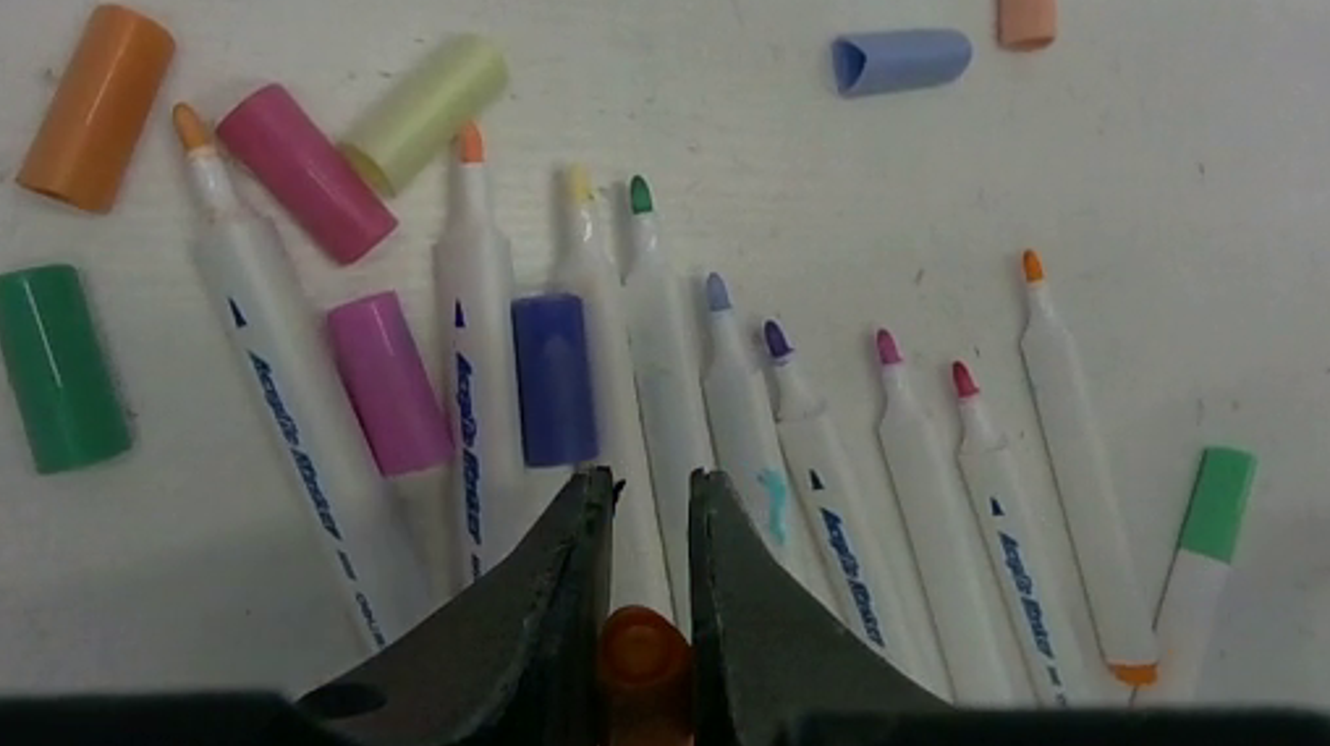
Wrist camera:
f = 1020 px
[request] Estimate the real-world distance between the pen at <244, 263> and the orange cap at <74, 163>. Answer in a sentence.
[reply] The pen at <244, 263> and the orange cap at <74, 163> sit about 0.027 meters from each other.
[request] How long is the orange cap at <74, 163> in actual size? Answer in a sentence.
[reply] Lengthwise, the orange cap at <74, 163> comes in at around 0.030 meters.
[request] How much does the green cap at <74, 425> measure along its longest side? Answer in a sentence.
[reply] End to end, the green cap at <74, 425> spans about 0.030 meters.
